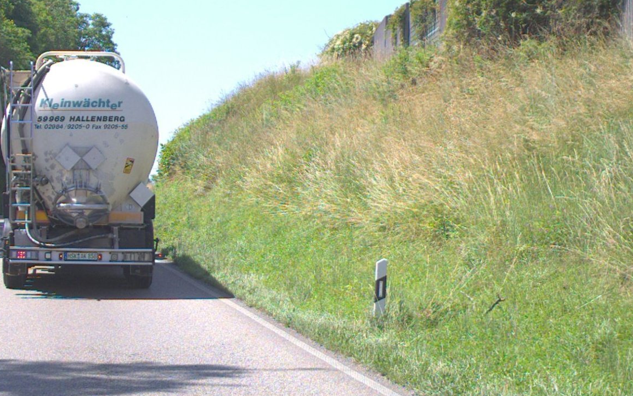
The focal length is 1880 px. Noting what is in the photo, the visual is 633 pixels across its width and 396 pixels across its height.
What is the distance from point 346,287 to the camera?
27.5 meters

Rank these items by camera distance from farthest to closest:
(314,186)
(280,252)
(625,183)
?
(314,186)
(280,252)
(625,183)

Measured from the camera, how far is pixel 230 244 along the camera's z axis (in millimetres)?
39853

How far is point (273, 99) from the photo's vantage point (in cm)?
5624

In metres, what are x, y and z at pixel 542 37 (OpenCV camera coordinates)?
(4.74, -3.35, 39.73)

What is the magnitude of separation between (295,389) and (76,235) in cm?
1397

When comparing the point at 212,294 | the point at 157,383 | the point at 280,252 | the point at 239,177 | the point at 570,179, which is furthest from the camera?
the point at 239,177

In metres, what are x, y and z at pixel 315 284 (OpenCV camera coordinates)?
(-0.01, 1.25, 27.24)

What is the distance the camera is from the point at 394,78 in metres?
48.2

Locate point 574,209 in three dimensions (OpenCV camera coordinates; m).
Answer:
(3.15, 0.14, 23.03)

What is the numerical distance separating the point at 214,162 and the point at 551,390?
40879mm

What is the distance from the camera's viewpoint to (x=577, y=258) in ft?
71.7

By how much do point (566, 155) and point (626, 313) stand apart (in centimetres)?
936

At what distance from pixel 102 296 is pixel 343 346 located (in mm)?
9588

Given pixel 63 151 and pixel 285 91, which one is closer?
pixel 63 151

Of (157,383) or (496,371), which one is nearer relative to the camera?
(496,371)

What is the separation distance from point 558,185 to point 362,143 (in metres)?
12.8

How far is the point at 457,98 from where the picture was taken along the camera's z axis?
126 ft

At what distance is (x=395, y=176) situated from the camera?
33656 millimetres

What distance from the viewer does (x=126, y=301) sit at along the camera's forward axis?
27448 mm

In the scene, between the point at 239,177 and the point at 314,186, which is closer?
the point at 314,186

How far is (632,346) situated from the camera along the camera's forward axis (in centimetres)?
1660

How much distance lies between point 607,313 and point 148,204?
12.9 metres
